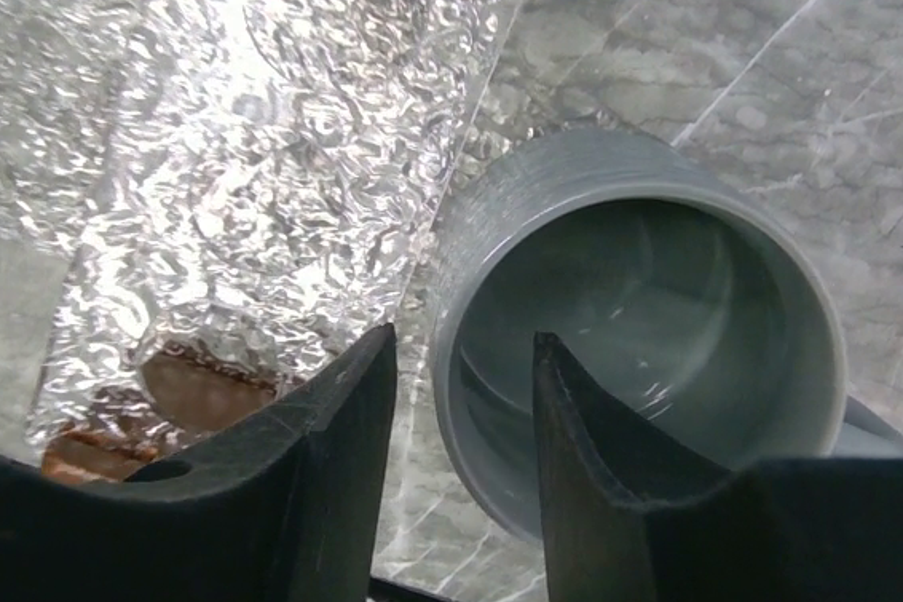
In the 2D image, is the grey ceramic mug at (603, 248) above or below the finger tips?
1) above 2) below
1) above
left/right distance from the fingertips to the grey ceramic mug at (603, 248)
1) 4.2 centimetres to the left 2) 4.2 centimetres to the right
2) 4.2 centimetres to the right
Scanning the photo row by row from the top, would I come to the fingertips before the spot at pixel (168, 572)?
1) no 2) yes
2) yes
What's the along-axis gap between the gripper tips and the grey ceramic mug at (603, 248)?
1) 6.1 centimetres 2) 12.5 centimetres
1) 6.1 centimetres
